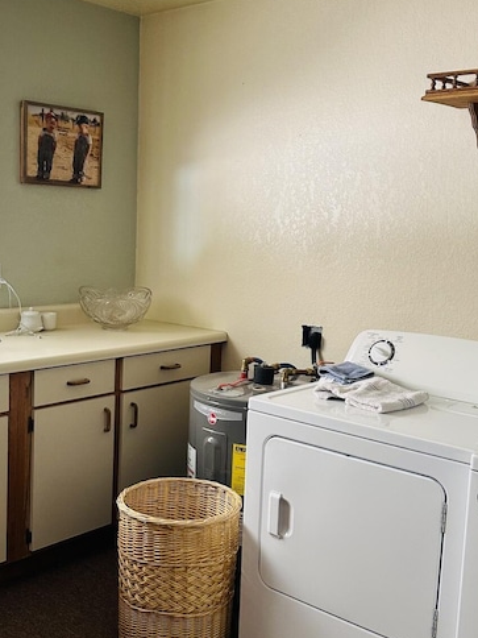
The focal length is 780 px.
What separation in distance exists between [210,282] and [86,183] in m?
0.75

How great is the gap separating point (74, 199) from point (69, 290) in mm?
429

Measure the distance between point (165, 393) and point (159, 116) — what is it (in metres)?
1.38

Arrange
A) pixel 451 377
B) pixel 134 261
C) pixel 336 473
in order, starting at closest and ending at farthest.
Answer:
pixel 336 473 < pixel 451 377 < pixel 134 261

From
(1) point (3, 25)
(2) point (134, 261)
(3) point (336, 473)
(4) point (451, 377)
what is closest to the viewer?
(3) point (336, 473)

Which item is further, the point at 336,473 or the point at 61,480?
the point at 61,480

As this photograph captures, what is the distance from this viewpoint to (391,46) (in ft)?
9.82

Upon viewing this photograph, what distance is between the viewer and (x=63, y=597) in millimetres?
2798

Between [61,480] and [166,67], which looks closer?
[61,480]

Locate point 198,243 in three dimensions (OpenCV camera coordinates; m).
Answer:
(-0.20, -0.36, 3.68)

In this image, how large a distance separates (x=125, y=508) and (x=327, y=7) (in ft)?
6.87

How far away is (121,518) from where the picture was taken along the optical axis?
96.3 inches

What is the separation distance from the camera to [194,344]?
343cm

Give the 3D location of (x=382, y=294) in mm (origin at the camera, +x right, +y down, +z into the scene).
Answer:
(554, -94, 3080)

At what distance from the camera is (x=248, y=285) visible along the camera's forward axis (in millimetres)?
3511

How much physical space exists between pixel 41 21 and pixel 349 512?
2492mm

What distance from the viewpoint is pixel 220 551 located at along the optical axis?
2.43m

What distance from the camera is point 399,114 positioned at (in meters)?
2.99

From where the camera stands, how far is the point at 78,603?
2.77m

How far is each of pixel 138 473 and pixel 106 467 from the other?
0.20 m

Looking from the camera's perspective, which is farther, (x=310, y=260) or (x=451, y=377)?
(x=310, y=260)

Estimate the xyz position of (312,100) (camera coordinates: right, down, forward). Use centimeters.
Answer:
(30, -89, 323)

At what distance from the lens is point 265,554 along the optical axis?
2361 millimetres
